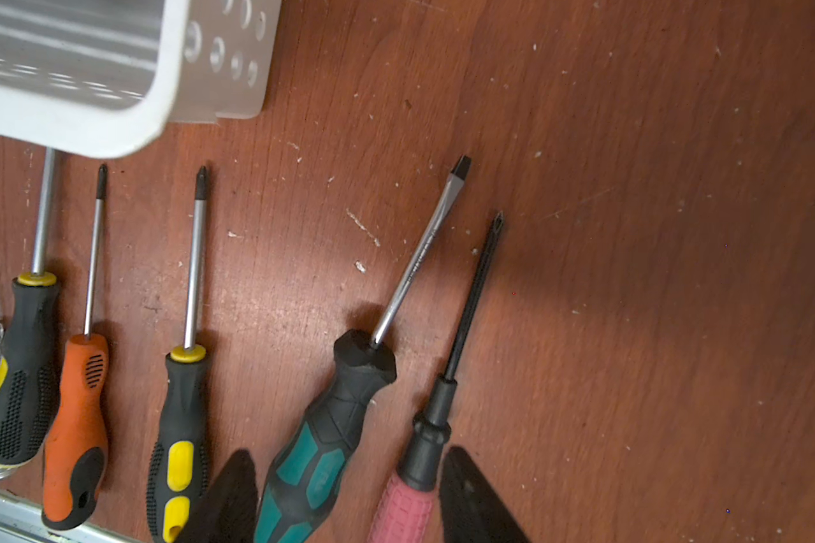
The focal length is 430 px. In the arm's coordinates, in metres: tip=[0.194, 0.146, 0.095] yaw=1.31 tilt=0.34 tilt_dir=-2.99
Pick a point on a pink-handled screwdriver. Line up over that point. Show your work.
Pink-handled screwdriver: at (400, 522)
Where the gripper would land: (372, 335)
Offset right in the picture ≈ 0.012 m
Offset up in the picture ≈ -0.072 m
Picture right, in the arm's axes = (cos(yaw), sin(yaw)) = (cos(1.31), sin(1.31)) = (0.258, 0.966)
Picture up, in the arm's axes = (-sin(yaw), cos(yaw)) = (-0.966, 0.258)
Move = offset right * picture right + offset up * picture up = 0.012 * (0.258, 0.966) + (-0.072) * (-0.966, 0.258) = (0.073, -0.007) m
Goal = tip + move = (0.194, 0.146) + (0.073, -0.007) = (0.267, 0.139) m
Length of the move = sqrt(0.073^2 + (-0.007)^2) = 0.073 m
Lined up before the move (within 0.02 m)? 0.073 >= 0.02, so no
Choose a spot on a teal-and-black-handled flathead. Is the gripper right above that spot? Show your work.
Teal-and-black-handled flathead: at (311, 462)
Where the gripper would land: (372, 335)
Offset right in the picture ≈ -0.023 m
Offset up in the picture ≈ -0.045 m
Picture right, in the arm's axes = (cos(yaw), sin(yaw)) = (cos(1.31), sin(1.31)) = (0.258, 0.966)
Picture up, in the arm's axes = (-sin(yaw), cos(yaw)) = (-0.966, 0.258)
Move = offset right * picture right + offset up * picture up = -0.023 * (0.258, 0.966) + (-0.045) * (-0.966, 0.258) = (0.038, -0.034) m
Goal = tip + move = (0.194, 0.146) + (0.038, -0.034) = (0.232, 0.112) m
Length of the move = sqrt(0.038^2 + (-0.034)^2) = 0.051 m
Lined up (within 0.02 m)? 0.051 >= 0.02, so no
